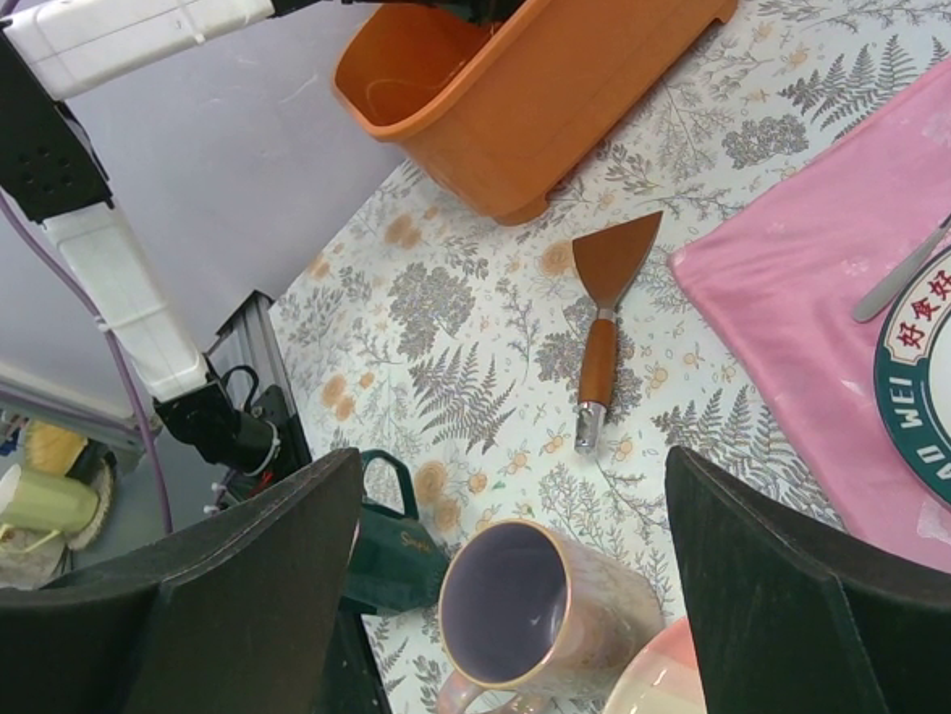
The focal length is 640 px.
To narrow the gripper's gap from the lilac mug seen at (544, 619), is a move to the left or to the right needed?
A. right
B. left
A
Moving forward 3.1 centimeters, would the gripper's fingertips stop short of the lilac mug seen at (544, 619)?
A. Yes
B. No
A
